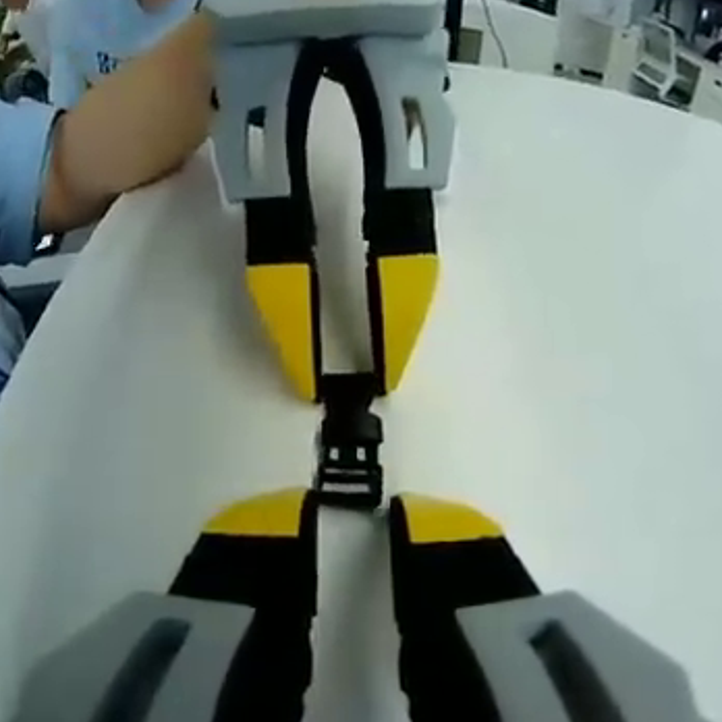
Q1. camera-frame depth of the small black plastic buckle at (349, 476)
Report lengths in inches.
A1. 5.2 in from the camera.

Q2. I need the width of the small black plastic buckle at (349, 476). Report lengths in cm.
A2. Close to 2.1 cm.

